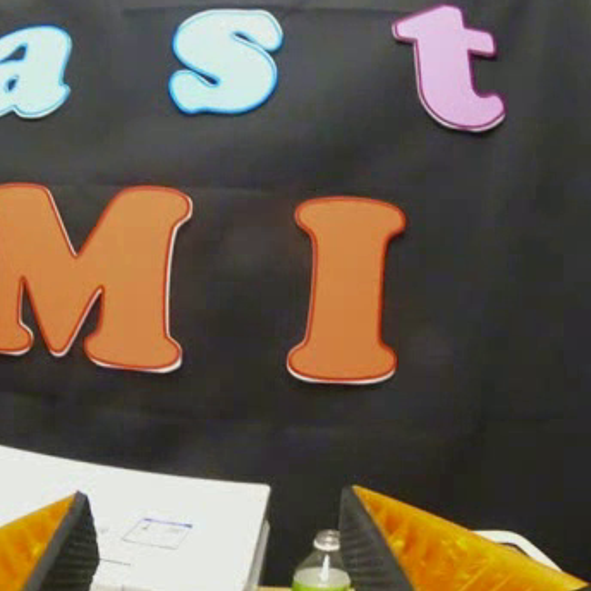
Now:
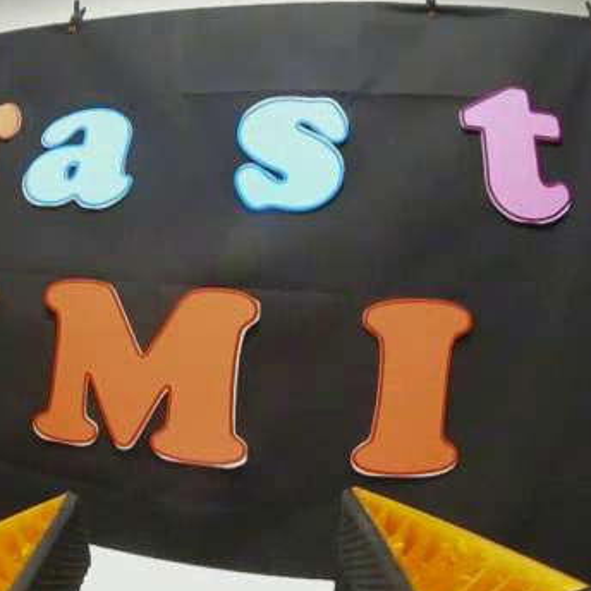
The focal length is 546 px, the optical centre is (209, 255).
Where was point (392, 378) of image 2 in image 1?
[326, 278]
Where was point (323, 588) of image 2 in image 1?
[255, 491]
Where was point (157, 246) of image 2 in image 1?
[92, 150]
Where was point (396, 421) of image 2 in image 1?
[331, 323]
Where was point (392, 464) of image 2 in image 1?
[329, 369]
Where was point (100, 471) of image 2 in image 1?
[35, 381]
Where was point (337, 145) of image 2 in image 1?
[270, 52]
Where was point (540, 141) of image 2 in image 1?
[473, 55]
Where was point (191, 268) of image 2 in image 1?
[125, 170]
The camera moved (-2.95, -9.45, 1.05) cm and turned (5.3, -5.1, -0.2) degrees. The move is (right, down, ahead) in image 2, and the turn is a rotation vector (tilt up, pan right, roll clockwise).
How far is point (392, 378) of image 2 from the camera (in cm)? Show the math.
Same point in image 1: (326, 278)
Lens distortion: too large to triangulate
Depth ≈ 73.0 cm
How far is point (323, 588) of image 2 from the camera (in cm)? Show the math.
Same point in image 1: (255, 491)
Lens distortion: too large to triangulate
Depth ≈ 51.9 cm
